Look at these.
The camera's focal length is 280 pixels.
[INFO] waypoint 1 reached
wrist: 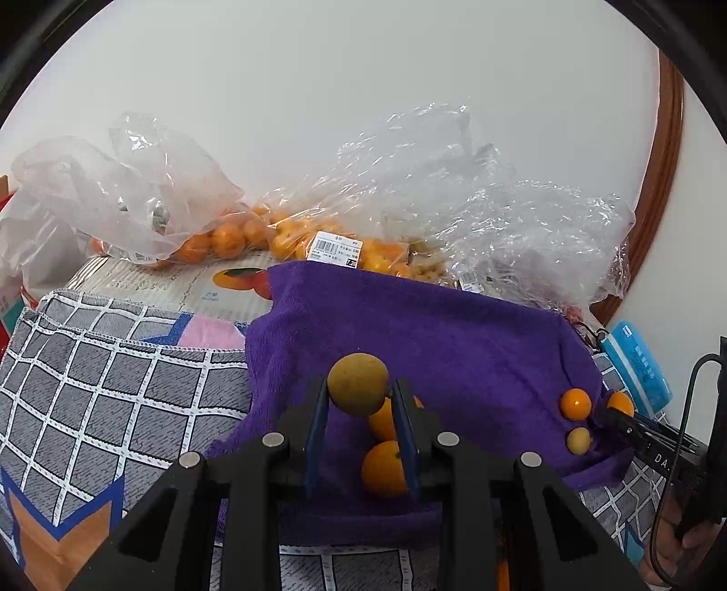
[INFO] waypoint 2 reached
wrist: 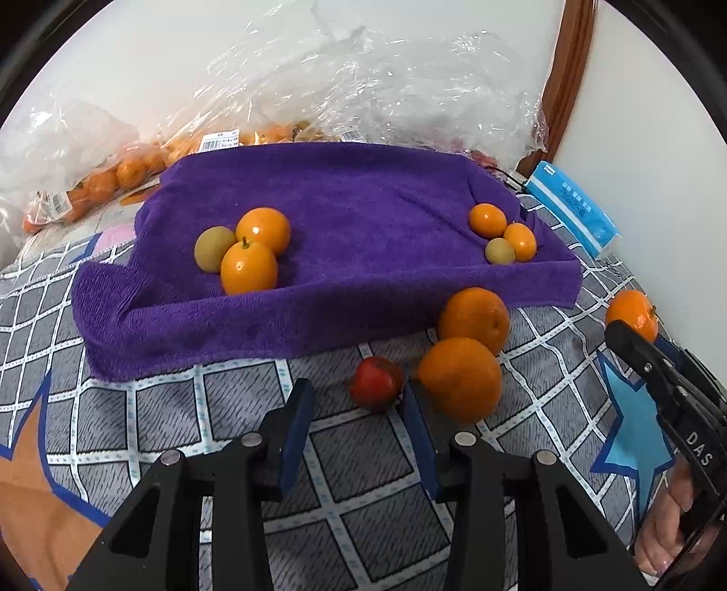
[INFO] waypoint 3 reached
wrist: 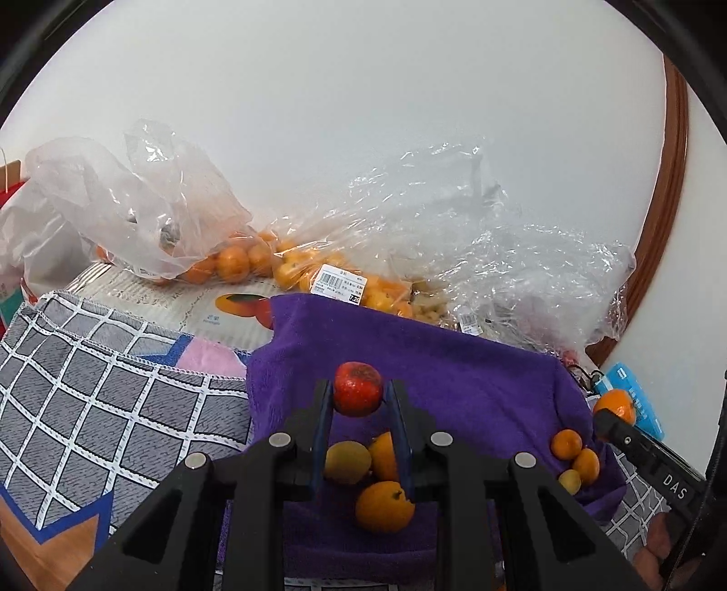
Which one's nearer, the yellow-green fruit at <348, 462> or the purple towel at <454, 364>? yellow-green fruit
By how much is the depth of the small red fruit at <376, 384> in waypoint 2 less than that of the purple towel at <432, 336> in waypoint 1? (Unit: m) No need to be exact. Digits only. 0.14
